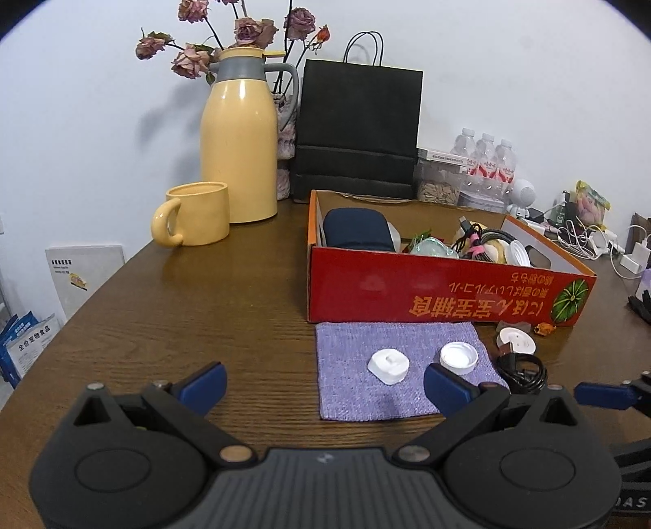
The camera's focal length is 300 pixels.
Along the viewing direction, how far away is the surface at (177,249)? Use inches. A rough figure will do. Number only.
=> 15
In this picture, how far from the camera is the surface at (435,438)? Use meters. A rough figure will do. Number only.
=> 0.06
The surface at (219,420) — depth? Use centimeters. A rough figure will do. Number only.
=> 17
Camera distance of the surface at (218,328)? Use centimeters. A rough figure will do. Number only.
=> 25
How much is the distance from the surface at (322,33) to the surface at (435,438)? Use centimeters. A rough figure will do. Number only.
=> 56
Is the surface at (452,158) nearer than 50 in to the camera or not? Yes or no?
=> Yes
